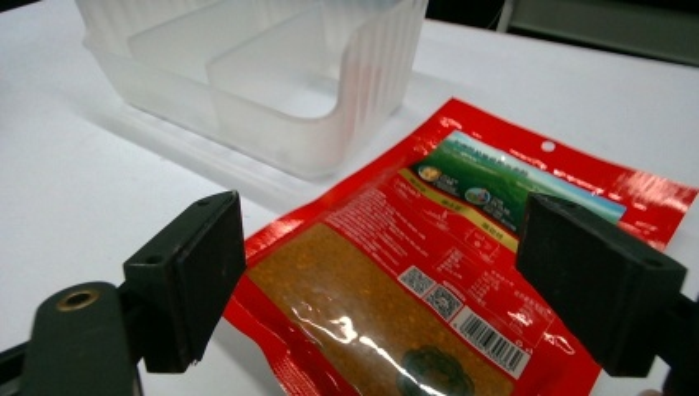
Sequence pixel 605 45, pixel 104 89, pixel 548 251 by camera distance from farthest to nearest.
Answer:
pixel 605 45, pixel 104 89, pixel 548 251

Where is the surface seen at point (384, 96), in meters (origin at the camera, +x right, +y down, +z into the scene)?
(0.025, -0.069, 0.245)

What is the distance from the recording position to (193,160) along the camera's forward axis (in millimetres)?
248

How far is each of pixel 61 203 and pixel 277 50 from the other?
0.173m

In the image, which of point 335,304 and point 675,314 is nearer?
point 675,314

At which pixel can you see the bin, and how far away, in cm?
(272, 75), 26.6 cm

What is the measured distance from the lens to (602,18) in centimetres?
142.7

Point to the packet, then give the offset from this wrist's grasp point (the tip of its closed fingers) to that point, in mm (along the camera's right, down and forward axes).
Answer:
(429, 273), offset (31, 31, 67)

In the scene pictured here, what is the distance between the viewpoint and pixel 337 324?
15.3 centimetres

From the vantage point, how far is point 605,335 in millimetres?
71

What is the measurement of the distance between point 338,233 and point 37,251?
0.168m

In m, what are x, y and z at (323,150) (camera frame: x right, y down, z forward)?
(-0.015, -0.027, 0.210)

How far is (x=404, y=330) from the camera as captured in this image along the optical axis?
0.502ft

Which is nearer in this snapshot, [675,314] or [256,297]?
[675,314]

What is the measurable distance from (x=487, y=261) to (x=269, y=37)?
0.201 metres

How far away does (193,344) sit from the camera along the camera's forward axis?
0.225ft

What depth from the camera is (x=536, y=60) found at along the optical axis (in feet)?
1.160

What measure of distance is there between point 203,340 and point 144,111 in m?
0.271

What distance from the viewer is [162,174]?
9.38 inches
